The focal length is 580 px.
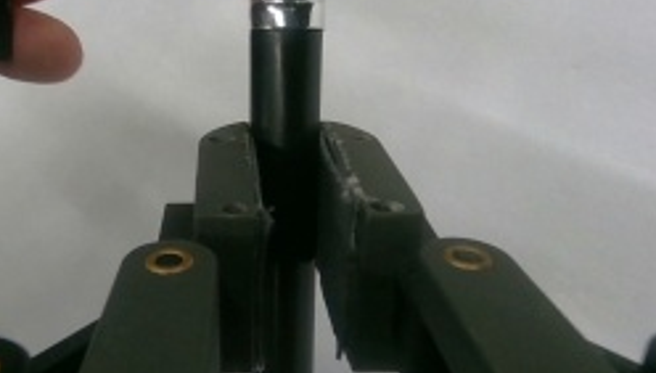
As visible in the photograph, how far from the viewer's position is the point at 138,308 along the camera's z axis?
0.061m

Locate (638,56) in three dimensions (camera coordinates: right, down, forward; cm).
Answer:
(7.9, -3.3, 16.1)

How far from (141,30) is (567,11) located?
16.2 centimetres

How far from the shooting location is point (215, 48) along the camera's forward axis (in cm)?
21.8

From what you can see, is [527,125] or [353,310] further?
[527,125]

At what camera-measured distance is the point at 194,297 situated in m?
0.063

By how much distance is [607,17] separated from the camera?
169 millimetres

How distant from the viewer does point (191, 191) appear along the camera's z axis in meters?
0.193

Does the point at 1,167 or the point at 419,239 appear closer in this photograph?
the point at 419,239

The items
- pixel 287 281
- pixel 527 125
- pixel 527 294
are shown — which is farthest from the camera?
pixel 527 125

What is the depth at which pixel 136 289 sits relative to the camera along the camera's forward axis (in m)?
0.064

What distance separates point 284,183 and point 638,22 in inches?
4.94

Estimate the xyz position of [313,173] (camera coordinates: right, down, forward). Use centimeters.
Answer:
(-0.2, -0.2, 8.8)

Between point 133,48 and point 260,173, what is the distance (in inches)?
6.95

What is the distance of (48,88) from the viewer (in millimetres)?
247

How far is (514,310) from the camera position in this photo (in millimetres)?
67

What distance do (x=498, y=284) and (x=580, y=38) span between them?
0.120m

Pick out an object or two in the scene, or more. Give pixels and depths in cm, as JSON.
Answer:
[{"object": "black handle", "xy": [284, 271], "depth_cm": 9.0}]
